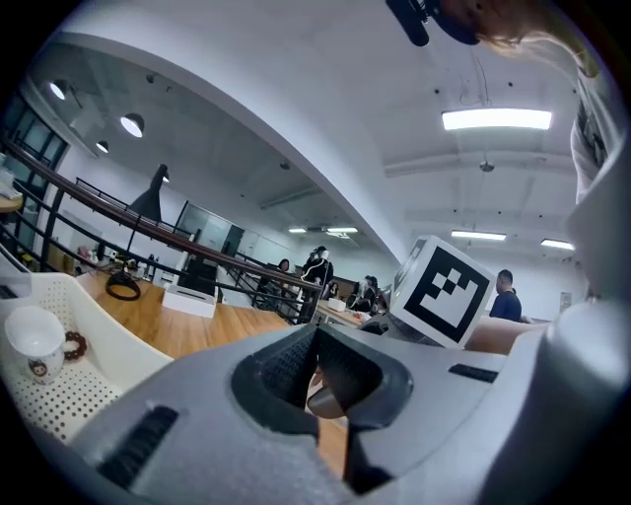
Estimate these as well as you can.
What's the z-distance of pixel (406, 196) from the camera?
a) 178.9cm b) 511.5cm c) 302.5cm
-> c) 302.5cm
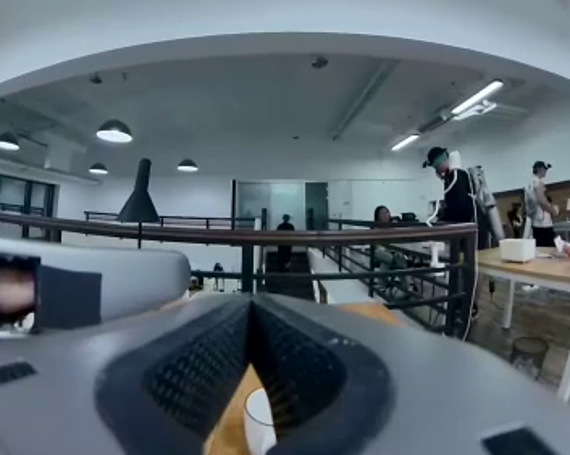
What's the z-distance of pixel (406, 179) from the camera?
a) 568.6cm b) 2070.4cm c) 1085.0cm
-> a) 568.6cm
